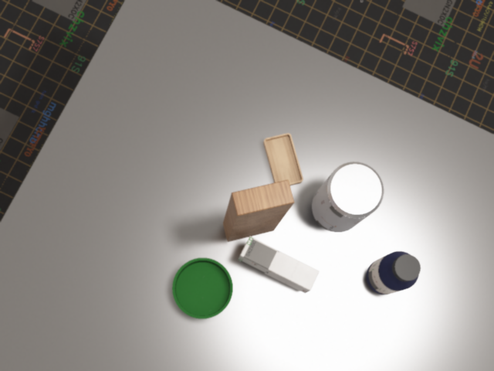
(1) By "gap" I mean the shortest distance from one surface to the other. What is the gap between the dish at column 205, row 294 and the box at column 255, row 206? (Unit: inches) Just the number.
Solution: 1.2
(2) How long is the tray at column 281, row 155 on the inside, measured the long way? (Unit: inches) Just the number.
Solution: 2.5
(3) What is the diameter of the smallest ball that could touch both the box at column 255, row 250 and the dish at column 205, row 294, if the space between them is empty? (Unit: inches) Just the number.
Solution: 0.8
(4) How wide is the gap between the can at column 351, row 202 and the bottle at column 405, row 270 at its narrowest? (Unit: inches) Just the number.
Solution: 1.9
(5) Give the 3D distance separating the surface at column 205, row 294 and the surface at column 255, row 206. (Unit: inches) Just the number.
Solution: 8.5
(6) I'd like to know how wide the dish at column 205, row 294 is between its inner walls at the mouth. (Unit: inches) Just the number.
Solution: 2.7
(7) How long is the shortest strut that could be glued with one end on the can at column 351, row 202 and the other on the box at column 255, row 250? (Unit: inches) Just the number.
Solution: 2.3
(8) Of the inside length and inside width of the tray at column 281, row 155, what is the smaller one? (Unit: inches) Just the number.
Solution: 1.3
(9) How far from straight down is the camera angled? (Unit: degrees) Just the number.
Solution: 12
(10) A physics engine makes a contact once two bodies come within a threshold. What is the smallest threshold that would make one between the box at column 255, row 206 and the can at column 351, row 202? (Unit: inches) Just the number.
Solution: 2.1
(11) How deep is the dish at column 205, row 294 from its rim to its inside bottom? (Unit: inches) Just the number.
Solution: 0.6
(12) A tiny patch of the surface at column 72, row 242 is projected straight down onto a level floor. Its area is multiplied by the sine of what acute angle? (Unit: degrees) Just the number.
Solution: 90
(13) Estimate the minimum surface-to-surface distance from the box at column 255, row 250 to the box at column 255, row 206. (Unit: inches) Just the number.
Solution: 0.2
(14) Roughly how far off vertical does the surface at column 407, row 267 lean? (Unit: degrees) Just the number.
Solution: 90
